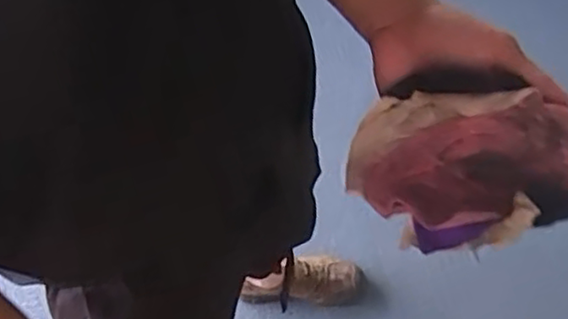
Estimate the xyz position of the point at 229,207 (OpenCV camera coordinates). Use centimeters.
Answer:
(-4.7, 4.2, 58.4)

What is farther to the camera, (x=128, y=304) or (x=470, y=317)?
(x=470, y=317)

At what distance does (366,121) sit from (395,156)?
0.117 ft

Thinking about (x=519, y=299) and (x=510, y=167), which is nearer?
(x=510, y=167)

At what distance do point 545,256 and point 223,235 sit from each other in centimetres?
114.9

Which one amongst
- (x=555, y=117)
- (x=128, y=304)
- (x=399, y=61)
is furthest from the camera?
(x=128, y=304)

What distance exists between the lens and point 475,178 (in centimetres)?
48.6

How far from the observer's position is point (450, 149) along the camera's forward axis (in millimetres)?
485

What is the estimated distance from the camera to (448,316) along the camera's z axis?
1.456 metres

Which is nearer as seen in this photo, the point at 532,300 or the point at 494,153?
the point at 494,153

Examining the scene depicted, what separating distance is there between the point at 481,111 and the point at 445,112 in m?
0.025

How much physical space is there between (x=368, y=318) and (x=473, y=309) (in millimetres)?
238

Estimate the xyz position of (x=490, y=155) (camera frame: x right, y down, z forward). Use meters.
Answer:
(0.147, -0.003, 0.480)

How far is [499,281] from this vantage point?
1504 millimetres

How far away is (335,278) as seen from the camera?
141.8 cm

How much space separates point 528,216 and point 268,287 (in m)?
0.986

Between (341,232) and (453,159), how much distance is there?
103.0 centimetres

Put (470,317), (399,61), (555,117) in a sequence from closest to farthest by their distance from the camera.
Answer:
(555,117)
(399,61)
(470,317)

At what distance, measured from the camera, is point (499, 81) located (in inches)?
18.50

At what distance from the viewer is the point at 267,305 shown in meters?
1.432

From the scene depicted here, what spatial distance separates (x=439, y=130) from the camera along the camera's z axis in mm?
497

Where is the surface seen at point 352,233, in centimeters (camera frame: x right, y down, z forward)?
(15.4, 16.4, 150.5)

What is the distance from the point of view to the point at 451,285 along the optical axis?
1495 mm
